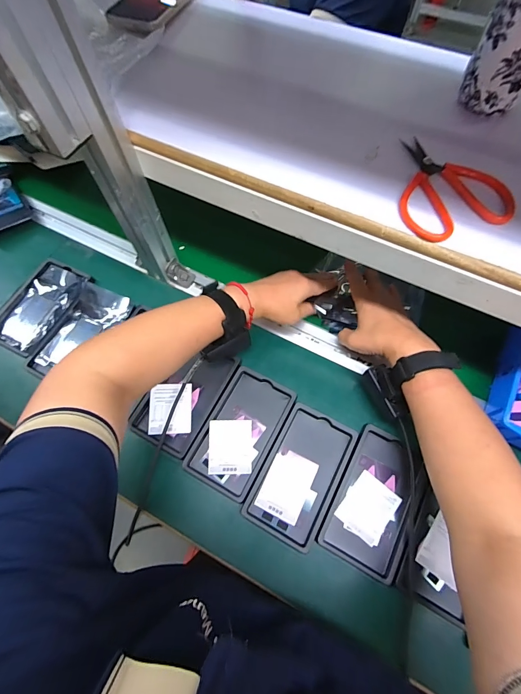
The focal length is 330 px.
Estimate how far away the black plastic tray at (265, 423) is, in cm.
45.0
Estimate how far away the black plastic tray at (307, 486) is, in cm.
43.2
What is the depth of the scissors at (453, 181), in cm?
31.4
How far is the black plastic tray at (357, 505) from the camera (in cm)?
41.5
